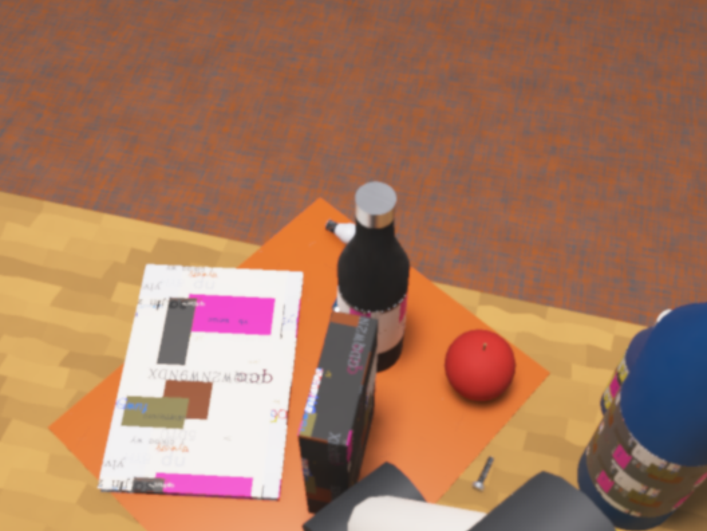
Prompt: the depth at point (401, 148)? Report lengths in centimeters.
Response: 181.3 centimetres.

Prompt: The box at (339, 409) and the book at (206, 385): which of them is farther from the lens?
Response: The book.

Prompt: Which of these two is further from the camera: point (581, 283), point (311, 523)?
Response: Point (581, 283).

